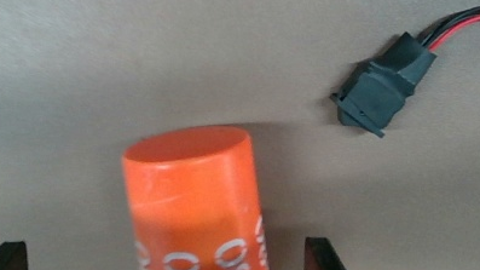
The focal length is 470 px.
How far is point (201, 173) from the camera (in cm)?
15.2
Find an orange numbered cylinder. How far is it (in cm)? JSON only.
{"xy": [190, 179], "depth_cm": 15.1}
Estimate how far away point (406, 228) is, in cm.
18.2
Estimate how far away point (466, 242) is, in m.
0.18
